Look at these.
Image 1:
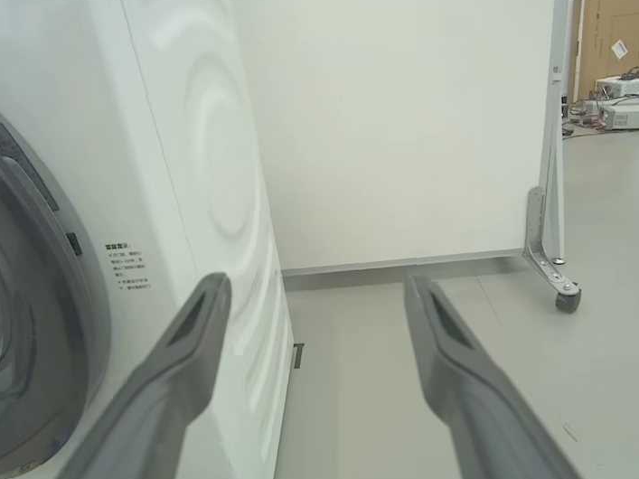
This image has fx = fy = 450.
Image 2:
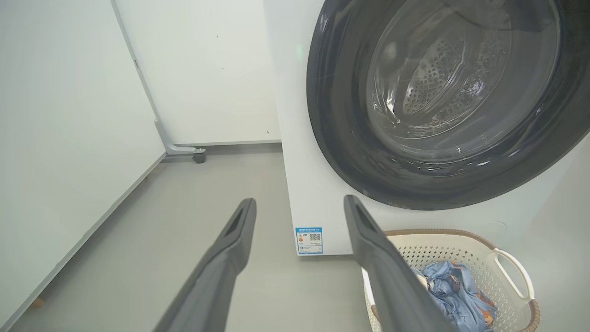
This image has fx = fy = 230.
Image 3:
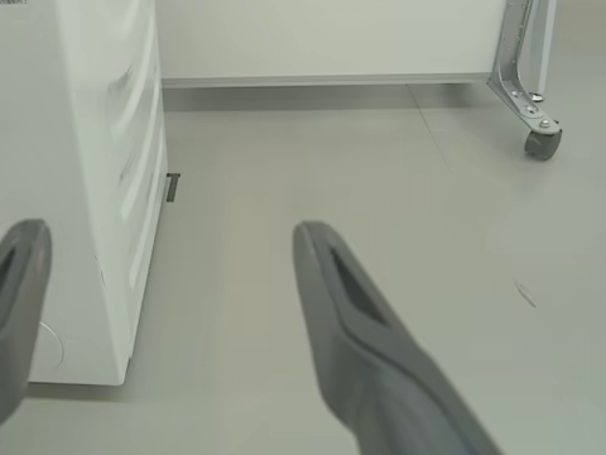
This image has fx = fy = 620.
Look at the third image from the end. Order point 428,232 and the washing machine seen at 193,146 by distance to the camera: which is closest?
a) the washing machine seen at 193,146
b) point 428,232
a)

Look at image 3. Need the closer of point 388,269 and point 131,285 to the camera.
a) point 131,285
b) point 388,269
a)

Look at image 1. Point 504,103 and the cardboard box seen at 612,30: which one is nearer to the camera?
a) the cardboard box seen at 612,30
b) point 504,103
b)

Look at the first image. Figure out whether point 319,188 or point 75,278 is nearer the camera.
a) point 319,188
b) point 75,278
b)

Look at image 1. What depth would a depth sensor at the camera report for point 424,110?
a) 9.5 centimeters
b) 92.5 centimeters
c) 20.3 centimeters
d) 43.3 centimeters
b)

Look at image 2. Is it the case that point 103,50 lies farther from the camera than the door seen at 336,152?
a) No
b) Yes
b)

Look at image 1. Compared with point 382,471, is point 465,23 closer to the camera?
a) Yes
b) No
b)

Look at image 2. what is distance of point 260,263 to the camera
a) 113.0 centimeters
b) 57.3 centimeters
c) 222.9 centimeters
b)

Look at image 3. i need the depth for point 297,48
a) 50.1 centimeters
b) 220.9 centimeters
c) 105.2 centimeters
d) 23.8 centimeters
c)

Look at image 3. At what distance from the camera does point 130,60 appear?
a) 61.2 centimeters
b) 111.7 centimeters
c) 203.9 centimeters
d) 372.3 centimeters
a)

